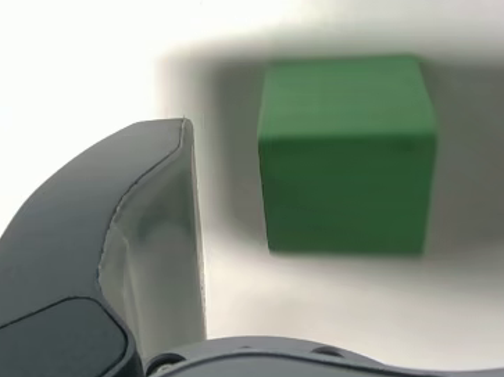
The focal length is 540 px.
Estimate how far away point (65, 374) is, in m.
0.065
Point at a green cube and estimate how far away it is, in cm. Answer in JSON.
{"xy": [346, 125], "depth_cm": 12.6}
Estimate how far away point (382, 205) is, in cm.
13.0
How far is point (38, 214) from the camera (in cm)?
9.1
